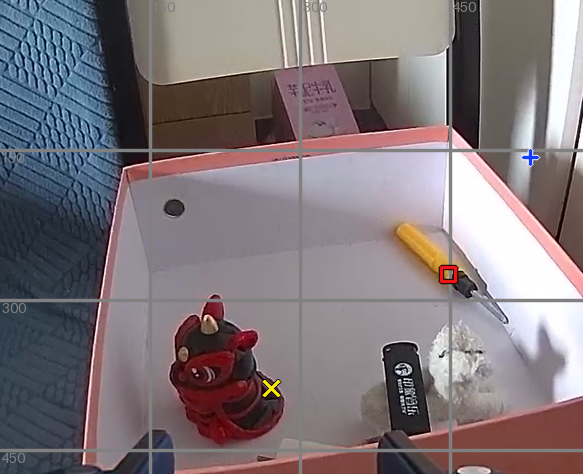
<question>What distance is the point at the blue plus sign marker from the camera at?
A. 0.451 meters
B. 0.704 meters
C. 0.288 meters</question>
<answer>B</answer>
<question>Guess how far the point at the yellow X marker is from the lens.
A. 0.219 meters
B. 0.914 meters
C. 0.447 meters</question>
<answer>C</answer>
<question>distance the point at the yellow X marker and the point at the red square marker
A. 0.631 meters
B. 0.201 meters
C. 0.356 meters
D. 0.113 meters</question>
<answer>B</answer>
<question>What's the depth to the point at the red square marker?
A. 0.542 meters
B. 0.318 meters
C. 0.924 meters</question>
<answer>A</answer>
